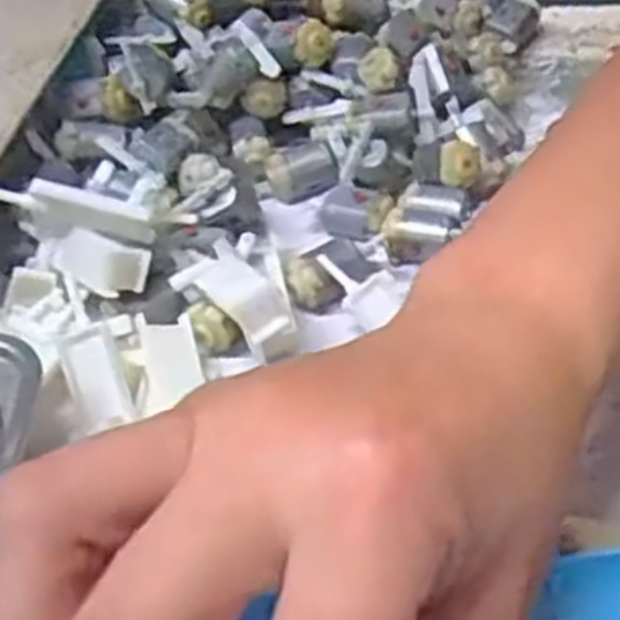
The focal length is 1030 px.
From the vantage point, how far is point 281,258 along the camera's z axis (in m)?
0.38

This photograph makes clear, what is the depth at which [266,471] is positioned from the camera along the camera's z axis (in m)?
0.19

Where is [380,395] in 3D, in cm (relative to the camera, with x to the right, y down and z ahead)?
(1.3, 1.6, 19.3)

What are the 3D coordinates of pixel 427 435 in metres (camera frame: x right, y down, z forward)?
(0.021, 0.023, 0.186)

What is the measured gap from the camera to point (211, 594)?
0.18 metres

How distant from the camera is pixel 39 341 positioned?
0.36 m

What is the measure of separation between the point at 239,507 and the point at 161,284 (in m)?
0.20

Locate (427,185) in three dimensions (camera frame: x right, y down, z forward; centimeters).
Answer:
(4.6, -4.8, 39.8)

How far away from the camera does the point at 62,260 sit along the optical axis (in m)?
0.38

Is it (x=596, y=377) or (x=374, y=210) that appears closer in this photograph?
(x=596, y=377)

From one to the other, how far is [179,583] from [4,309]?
0.22 m

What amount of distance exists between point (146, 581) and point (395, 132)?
0.27m

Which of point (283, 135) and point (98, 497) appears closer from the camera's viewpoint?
point (98, 497)

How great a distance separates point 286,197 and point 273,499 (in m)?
0.26

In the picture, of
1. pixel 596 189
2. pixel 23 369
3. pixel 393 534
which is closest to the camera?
pixel 393 534

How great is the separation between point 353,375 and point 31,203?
0.20 meters

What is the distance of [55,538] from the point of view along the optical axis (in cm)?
18.5

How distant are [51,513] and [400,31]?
31.5 cm

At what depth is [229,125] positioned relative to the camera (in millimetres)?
446

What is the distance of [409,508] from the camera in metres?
0.18

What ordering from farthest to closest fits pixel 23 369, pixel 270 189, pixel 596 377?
1. pixel 270 189
2. pixel 23 369
3. pixel 596 377

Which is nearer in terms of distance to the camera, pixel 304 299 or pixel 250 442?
pixel 250 442

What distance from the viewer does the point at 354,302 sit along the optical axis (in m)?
0.37
